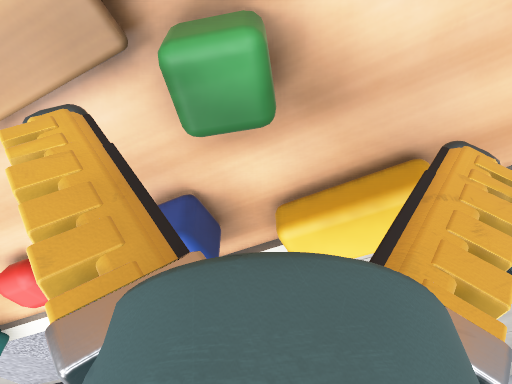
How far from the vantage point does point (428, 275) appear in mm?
68

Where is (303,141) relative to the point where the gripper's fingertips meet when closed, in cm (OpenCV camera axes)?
(2.4, -1.8, 7.4)

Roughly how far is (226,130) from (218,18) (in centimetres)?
4.5

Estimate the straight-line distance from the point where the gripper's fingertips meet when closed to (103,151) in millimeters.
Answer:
54

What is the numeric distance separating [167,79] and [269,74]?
0.041 metres

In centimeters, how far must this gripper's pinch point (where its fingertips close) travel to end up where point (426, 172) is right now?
5.1

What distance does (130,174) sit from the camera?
84 millimetres

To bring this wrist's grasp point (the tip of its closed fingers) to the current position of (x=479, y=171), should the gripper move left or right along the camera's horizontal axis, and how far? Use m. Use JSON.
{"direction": "right", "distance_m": 0.061}

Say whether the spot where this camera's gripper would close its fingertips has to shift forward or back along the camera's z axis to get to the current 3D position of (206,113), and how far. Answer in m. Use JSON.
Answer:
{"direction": "forward", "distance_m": 0.022}

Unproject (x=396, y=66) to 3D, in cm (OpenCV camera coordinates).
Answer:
(6.9, -6.2, 16.3)

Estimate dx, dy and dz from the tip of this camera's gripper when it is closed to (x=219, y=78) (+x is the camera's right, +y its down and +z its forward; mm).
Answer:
(-18, -33, 12)

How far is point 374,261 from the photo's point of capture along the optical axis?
0.238ft

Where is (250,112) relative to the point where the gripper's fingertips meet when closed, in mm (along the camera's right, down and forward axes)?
(-6, -22, 22)

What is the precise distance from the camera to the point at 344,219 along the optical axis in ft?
0.638

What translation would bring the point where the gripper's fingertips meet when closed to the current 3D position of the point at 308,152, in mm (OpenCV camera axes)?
(27, -12, 80)

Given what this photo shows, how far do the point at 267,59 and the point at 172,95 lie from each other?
42mm

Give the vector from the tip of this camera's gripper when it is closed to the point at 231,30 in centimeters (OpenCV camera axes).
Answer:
(-1.3, -4.8, 0.5)

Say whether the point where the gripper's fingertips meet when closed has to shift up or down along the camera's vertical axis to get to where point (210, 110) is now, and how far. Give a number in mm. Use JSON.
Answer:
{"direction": "up", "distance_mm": 23}

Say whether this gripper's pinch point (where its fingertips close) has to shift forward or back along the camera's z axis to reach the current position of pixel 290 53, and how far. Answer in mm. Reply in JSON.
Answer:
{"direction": "forward", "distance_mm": 40}

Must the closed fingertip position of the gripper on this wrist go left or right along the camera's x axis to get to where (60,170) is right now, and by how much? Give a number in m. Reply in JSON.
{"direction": "left", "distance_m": 0.050}
